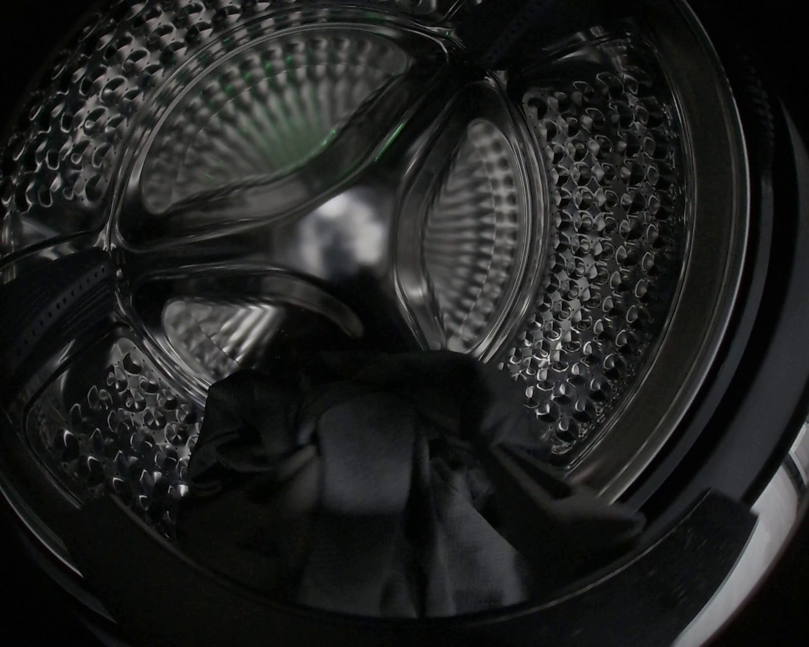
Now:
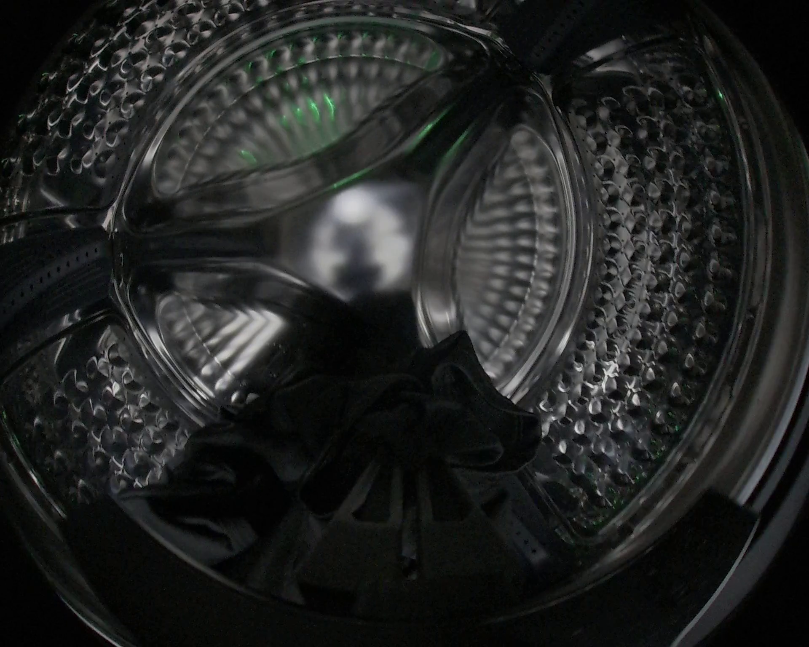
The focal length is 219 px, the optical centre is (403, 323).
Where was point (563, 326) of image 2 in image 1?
[524, 292]
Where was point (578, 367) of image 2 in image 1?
[538, 325]
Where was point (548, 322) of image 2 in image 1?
[511, 289]
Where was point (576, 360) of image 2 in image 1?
[537, 320]
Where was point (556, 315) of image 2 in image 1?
[518, 282]
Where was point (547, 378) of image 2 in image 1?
[513, 336]
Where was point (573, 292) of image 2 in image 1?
[531, 261]
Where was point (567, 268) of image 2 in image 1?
[525, 241]
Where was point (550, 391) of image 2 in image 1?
[516, 347]
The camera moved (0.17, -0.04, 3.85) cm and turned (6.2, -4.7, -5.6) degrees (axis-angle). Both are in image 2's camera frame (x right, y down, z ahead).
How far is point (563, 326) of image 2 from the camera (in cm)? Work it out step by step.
Match in image 1: (524, 292)
Lens distortion: too large to triangulate
Depth ≈ 21.5 cm
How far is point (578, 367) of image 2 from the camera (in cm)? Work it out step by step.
Match in image 1: (538, 325)
Lens distortion: too large to triangulate
Depth ≈ 18.9 cm
